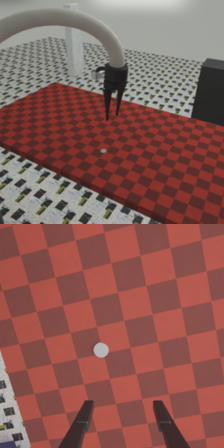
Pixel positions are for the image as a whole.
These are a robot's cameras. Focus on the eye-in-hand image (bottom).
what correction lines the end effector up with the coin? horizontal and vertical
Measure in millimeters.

31 millimeters left, 0 millimeters up

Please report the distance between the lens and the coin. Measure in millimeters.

252 millimeters

